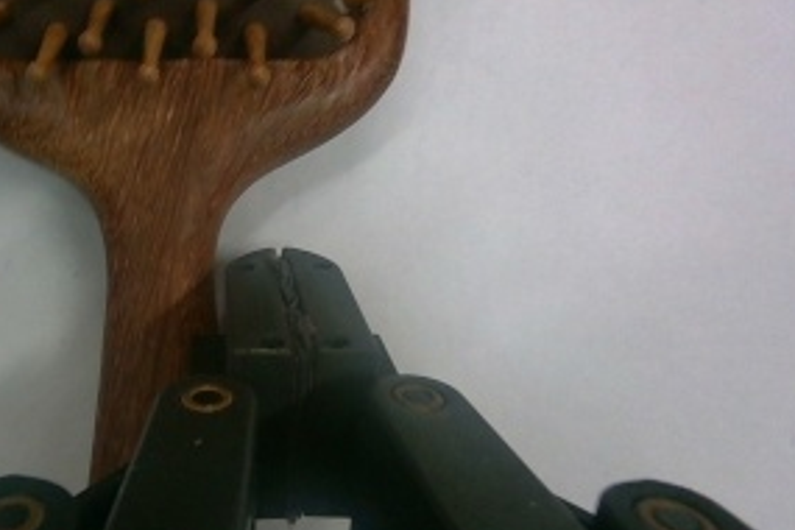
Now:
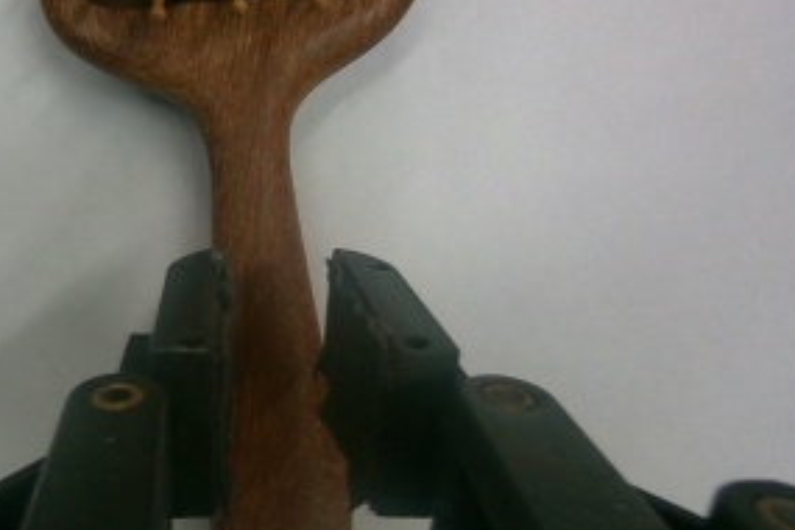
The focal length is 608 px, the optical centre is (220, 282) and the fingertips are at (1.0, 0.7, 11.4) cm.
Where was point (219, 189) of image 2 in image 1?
[114, 306]
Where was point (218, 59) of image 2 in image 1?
[128, 137]
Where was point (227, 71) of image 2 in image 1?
[138, 152]
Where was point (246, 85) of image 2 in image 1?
[161, 173]
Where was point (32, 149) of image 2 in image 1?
out of view
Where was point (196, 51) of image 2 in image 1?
[100, 123]
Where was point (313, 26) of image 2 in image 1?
[256, 105]
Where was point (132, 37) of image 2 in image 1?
[18, 97]
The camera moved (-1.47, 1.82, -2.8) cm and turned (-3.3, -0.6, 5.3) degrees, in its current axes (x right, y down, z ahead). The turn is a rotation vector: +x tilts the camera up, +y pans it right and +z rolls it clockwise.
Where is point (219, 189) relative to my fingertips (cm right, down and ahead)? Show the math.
In image 1: (114, 306)
Lens distortion: small
With the camera's turn undone = (114, 306) rotated by (3.3, 0.6, -5.3) degrees = (122, 280)
Disparity in x = 122 - 219 = -97 px
Pixels from centre = 122 - 220 = -98 px
Depth = (focal length * move right - pixels from centre * move ahead) / disparity = (608 * (-1.47) - (-98) * (-2.8)) / (-97) = (-893.76 - 274.4) / (-97) = -1168.16 / (-97) = 12.0 cm
Right of the camera = (x - centre x) * depth / focal length = (219 - 220) * 12.0 / 608 = 0.0 cm
Down from the camera = (y - centre y) * depth / focal length = (189 - 282) * 12.0 / 608 = -1.8 cm
Offset = (right, down, depth) - fingertips = (0.0, -1.8, 12.0) - (1.0, 0.7, 11.4) = (-1.0, -2.5, 0.6) cm
Would closing now pinch that exact spot? no
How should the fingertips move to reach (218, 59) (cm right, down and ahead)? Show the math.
In image 1: (128, 137)
Lens distortion: small
With the camera's turn undone = (128, 137) rotated by (3.3, 0.6, -5.3) degrees = (118, 109)
Disparity in x = 118 - 218 = -100 px
Pixels from centre = 118 - 220 = -102 px
Depth = (focal length * move right - pixels from centre * move ahead) / disparity = (608 * (-1.47) - (-102) * (-2.8)) / (-100) = (-893.76 - 285.6) / (-100) = -1179.36 / (-100) = 11.8 cm
Right of the camera = (x - centre x) * depth / focal length = (218 - 220) * 11.8 / 608 = 0.0 cm
Down from the camera = (y - centre y) * depth / focal length = (59 - 282) * 11.8 / 608 = -4.3 cm
Offset = (right, down, depth) - fingertips = (0.0, -4.3, 11.8) - (1.0, 0.7, 11.4) = (-1.0, -5.0, 0.4) cm
Would closing now pinch that exact spot? no
